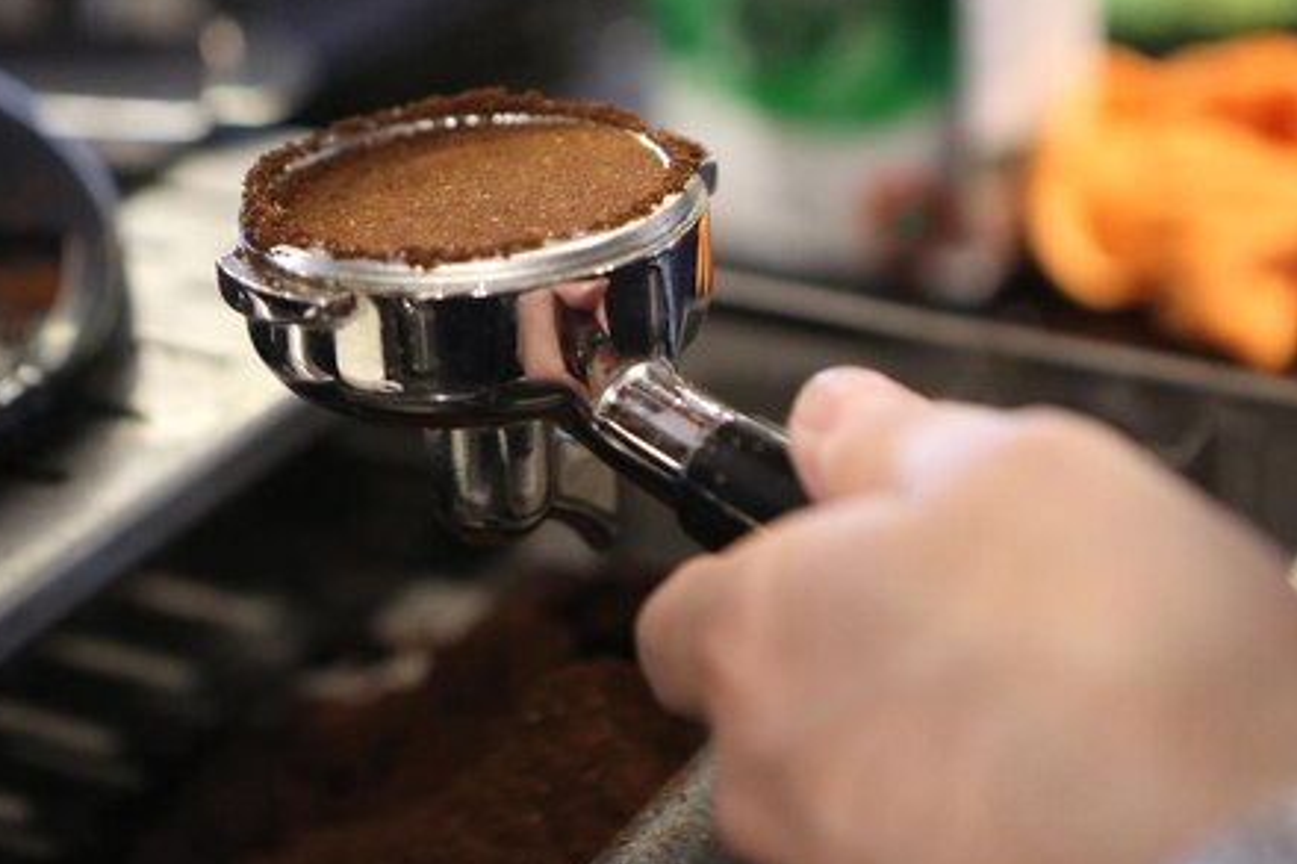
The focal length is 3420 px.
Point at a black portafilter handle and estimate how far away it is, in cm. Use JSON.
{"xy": [694, 452], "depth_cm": 51.0}
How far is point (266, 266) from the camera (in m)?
0.519
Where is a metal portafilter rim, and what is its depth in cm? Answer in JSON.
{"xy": [508, 263], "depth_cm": 50.6}
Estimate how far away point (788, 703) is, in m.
0.462
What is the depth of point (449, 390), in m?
0.510
